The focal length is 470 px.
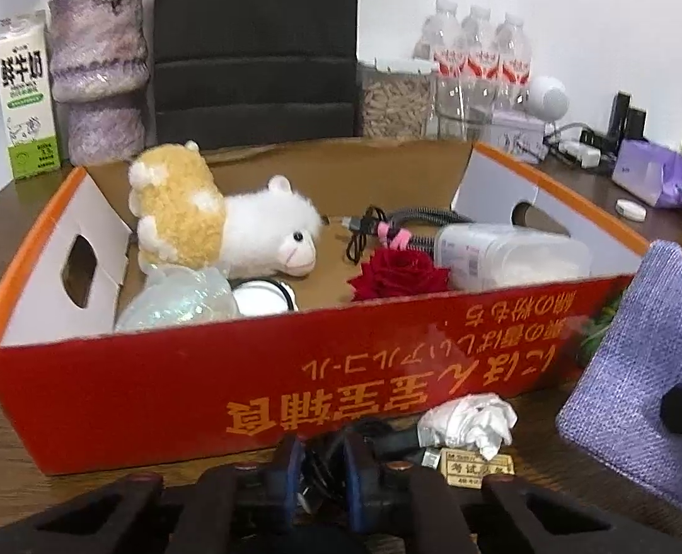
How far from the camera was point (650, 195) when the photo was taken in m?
0.553

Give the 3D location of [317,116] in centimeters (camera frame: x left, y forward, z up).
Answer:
(2.9, 58.9, 20.9)

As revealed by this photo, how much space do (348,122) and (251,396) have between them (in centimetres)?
50.3

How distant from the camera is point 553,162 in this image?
2.190 feet

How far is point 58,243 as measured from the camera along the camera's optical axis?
0.223m

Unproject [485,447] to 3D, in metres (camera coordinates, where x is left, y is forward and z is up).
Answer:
(-0.059, 0.174, -0.067)

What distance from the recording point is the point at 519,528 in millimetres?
68

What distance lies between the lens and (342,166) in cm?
37.5

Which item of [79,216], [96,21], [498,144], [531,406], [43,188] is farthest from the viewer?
[498,144]

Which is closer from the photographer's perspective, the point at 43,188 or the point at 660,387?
the point at 660,387

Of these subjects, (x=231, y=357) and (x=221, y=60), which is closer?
(x=231, y=357)

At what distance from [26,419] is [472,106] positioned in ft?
2.139

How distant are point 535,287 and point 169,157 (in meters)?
0.234

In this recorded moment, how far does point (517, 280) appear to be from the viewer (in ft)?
0.791

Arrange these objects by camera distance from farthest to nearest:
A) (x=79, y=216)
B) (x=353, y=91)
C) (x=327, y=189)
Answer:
(x=353, y=91), (x=327, y=189), (x=79, y=216)

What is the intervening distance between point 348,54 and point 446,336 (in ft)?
1.607

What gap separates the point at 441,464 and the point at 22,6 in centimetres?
78.2

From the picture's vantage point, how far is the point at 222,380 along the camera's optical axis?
15.7 cm

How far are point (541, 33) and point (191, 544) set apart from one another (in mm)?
874

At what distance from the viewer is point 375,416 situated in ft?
0.635

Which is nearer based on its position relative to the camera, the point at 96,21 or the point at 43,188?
the point at 96,21

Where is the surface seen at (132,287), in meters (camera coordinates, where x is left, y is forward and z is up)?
(0.139, 0.293, -0.004)

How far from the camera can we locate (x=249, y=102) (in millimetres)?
565
